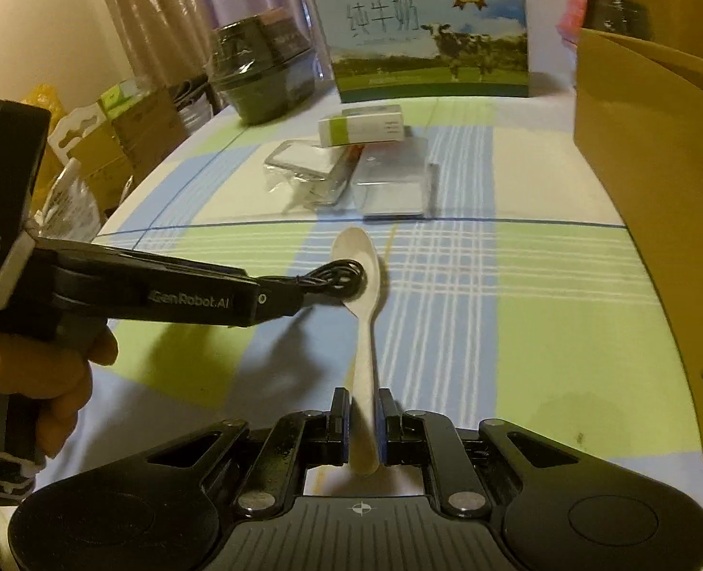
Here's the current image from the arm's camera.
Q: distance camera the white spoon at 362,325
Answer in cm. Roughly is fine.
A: Around 20 centimeters.
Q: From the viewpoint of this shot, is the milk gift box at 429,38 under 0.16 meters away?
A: no
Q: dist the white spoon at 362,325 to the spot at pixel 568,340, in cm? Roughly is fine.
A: Estimated: 12 centimeters.
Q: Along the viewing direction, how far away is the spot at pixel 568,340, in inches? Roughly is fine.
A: It's roughly 7 inches from the lens.
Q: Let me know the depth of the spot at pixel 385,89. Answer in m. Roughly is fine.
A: Depth: 0.45 meters.
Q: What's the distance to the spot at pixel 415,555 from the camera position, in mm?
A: It's about 42 millimeters away.
